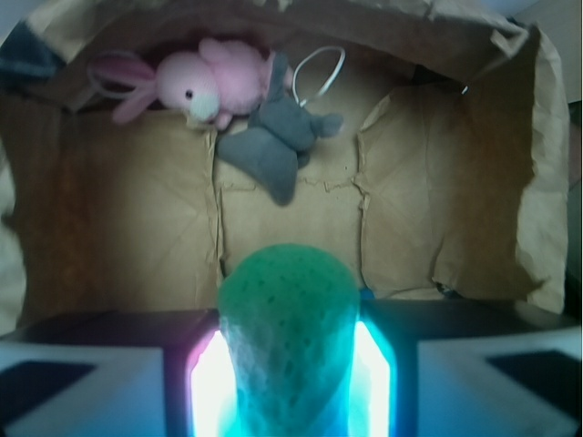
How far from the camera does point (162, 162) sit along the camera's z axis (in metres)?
0.201

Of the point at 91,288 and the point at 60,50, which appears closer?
the point at 60,50

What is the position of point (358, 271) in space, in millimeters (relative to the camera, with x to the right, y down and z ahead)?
(62, 37, 227)

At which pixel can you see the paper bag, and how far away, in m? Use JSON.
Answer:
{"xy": [137, 246], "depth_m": 0.208}

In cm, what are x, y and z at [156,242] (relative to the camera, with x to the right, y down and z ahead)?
(-8.5, 1.4, 20.9)

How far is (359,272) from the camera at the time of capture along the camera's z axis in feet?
0.744

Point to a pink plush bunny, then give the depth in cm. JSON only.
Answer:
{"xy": [196, 80], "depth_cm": 16.2}

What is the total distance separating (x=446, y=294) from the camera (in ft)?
0.716

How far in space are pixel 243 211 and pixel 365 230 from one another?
0.091m

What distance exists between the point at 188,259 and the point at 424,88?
204 millimetres

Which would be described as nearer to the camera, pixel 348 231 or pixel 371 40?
pixel 371 40

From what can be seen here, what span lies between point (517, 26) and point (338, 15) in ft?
0.249

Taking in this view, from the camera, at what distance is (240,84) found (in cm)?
17.2

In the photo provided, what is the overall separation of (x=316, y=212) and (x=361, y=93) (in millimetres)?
90

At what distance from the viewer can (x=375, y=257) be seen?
0.225m

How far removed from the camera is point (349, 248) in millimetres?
225

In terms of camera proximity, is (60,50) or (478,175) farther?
(478,175)

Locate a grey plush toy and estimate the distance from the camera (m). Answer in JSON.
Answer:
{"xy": [268, 150], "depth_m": 0.183}

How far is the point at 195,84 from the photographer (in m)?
0.162

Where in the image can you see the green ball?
(286, 320)

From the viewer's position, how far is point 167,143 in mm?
197
